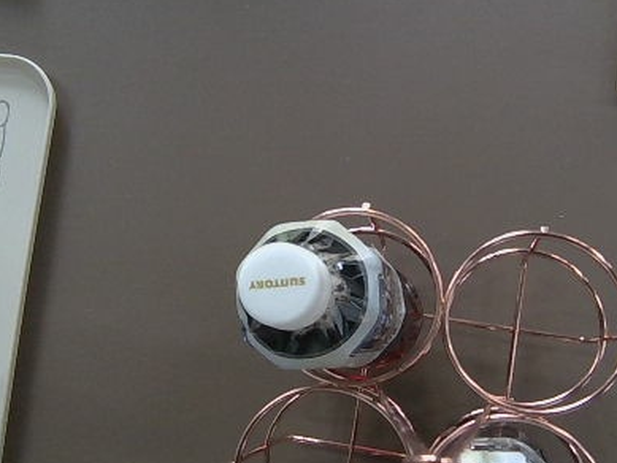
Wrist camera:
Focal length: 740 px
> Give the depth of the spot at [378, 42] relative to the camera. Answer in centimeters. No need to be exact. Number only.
50
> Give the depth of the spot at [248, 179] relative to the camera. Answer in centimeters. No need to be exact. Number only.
50
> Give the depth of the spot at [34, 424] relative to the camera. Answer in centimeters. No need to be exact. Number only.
49
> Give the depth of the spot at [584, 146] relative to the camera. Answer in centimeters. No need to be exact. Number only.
48
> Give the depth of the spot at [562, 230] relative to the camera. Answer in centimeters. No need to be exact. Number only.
47
